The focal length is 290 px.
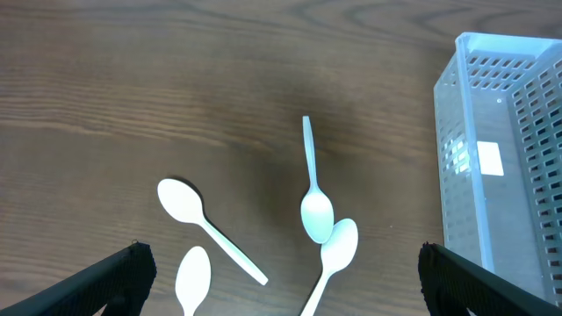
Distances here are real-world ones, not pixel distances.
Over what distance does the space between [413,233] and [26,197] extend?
0.468 meters

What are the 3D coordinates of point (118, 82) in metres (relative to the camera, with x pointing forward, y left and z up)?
(0.412, 0.240, 0.110)

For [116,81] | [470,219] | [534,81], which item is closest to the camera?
[470,219]

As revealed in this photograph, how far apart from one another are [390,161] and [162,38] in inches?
15.23

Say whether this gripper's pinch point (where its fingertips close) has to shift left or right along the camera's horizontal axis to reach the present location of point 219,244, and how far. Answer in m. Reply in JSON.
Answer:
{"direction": "left", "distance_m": 0.071}

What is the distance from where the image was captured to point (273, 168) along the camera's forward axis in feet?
1.179

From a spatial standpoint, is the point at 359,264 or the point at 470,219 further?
the point at 359,264

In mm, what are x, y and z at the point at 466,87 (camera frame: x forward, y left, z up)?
(303, -196, 76)

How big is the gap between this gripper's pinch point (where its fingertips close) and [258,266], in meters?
0.238

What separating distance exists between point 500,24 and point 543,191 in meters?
0.286

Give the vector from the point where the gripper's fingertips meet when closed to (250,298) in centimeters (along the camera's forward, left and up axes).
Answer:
(20.9, 3.4, -11.6)

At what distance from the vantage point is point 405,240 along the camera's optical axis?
0.326 m

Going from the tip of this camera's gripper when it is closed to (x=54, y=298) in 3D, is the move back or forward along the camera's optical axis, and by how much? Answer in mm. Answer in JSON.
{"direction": "back", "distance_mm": 36}

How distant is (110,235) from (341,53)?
0.394 meters

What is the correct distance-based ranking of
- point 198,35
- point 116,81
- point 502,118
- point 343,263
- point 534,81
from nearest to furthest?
point 343,263 < point 534,81 < point 502,118 < point 116,81 < point 198,35

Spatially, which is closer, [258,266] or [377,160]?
[258,266]

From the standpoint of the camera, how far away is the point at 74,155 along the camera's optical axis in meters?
0.368

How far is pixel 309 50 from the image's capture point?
17.02 inches

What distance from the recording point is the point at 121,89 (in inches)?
16.04

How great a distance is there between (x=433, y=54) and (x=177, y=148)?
0.396m

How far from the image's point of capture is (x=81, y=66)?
16.69 inches

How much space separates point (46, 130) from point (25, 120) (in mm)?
37

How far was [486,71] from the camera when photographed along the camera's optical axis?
1.203 feet

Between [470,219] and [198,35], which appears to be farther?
[198,35]

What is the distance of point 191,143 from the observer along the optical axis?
37.4 cm

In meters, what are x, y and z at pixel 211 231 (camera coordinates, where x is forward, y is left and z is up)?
(0.329, 0.084, -0.084)

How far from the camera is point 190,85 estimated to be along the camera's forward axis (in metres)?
0.409
